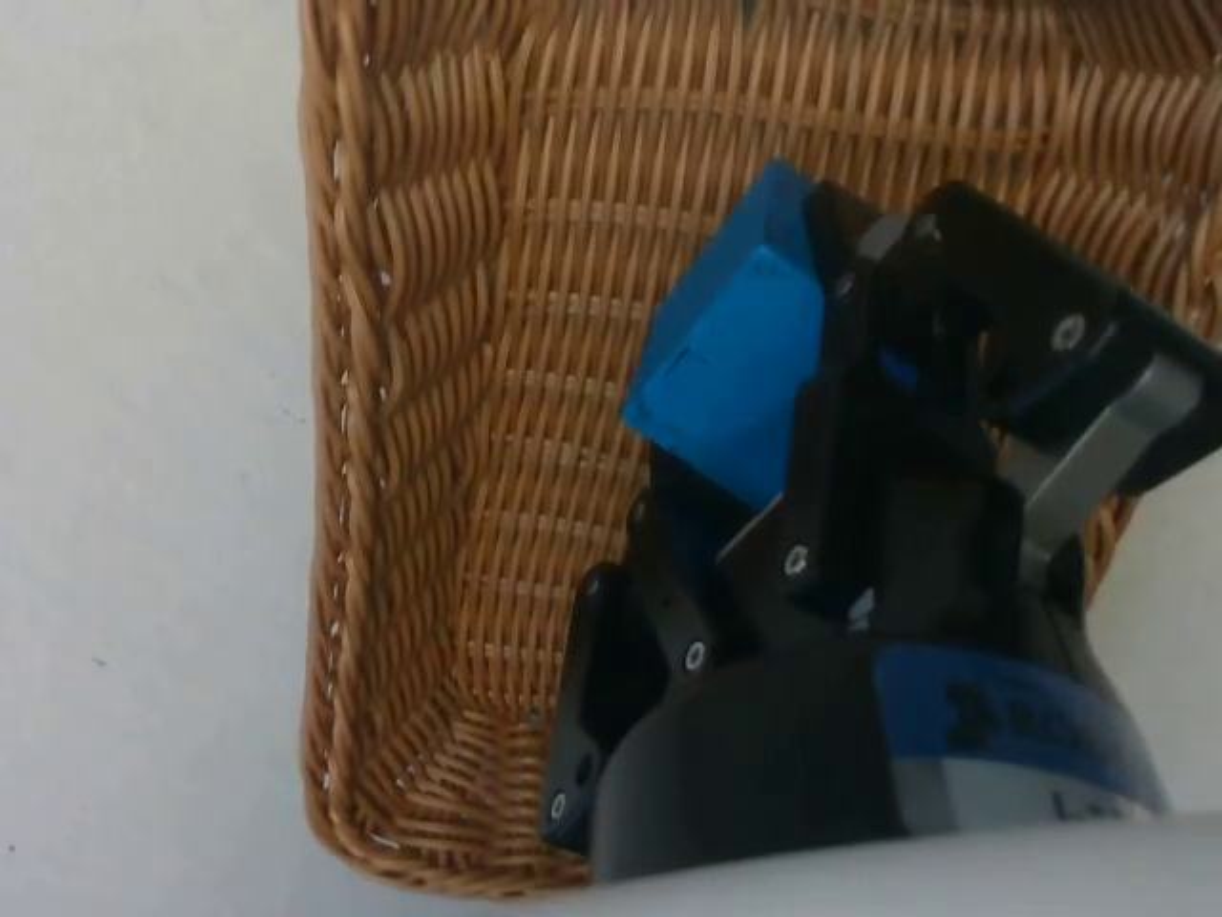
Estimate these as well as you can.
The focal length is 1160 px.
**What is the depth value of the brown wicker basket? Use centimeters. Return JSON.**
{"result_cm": 28.2}

